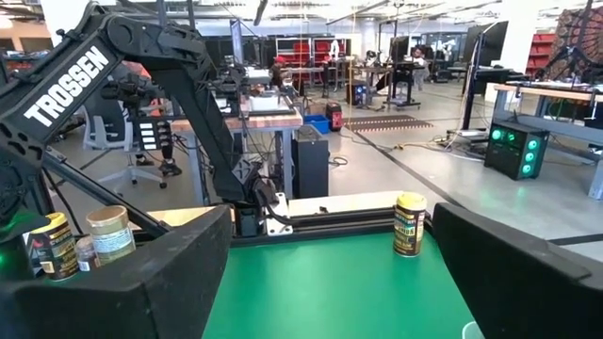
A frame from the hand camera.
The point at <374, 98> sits 5463 mm from the camera.
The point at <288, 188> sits 1939 mm from the camera.
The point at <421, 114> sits 5191 mm from the camera.
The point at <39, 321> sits 38 mm from the camera.
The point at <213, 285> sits 90 mm from the camera.
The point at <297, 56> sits 4674 mm from the camera.
